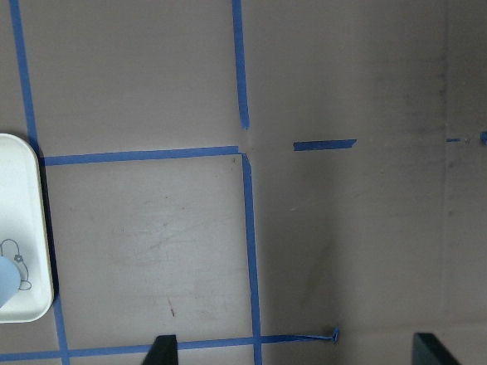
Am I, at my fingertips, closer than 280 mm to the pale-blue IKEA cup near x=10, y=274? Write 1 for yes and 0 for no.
0

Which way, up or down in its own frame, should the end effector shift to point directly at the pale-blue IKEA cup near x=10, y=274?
down

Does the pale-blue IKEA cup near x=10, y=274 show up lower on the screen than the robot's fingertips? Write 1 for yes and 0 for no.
0

